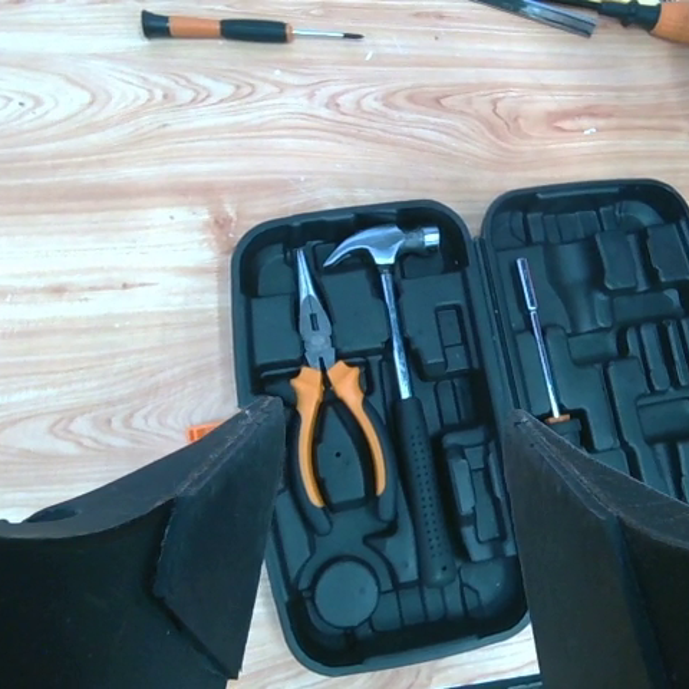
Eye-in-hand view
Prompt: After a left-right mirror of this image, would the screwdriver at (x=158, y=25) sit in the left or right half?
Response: Right.

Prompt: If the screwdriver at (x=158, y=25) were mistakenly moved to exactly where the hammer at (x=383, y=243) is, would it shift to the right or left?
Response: Right.

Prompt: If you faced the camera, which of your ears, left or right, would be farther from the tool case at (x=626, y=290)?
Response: Right.

